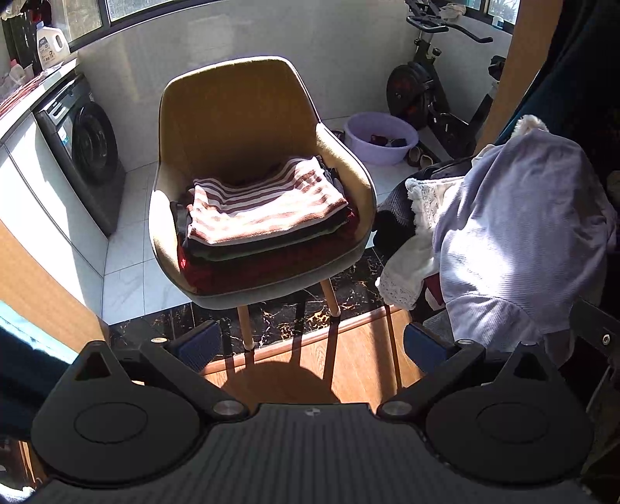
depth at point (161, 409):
54 mm
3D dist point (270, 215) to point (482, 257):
483 mm
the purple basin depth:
1819 mm
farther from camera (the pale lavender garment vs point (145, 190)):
Point (145, 190)
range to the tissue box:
Not in the image
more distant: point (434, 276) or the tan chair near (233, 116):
The tan chair near (233, 116)
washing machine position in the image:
(85, 147)
